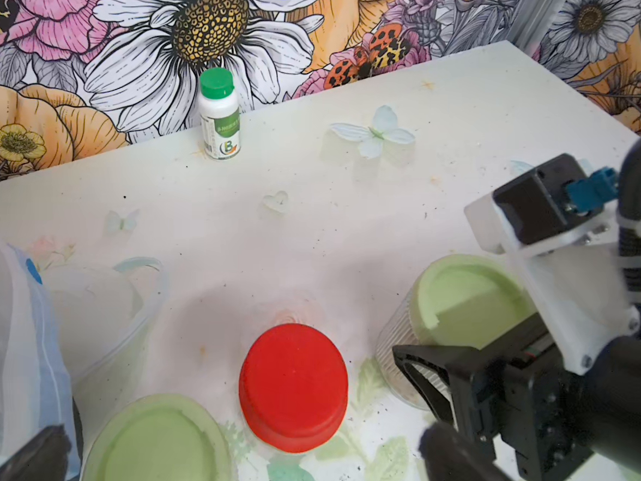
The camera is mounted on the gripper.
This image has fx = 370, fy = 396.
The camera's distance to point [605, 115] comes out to 63.6 cm.
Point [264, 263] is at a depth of 41.3 cm.
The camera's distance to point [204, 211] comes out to 43.9 cm.
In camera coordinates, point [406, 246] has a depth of 45.4 cm.
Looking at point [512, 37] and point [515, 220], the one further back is point [512, 37].
